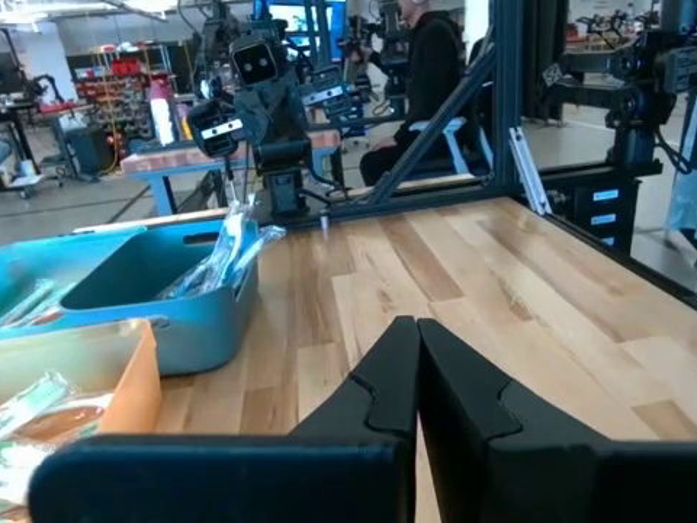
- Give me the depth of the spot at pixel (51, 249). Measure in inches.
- 24.6 in.
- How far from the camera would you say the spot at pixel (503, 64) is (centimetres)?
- 69.5 cm.
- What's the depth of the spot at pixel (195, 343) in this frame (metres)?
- 0.396 m.
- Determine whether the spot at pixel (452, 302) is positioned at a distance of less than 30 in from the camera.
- Yes.
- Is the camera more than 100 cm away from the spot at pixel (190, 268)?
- No.
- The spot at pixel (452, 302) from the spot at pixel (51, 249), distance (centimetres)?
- 51.5 cm.
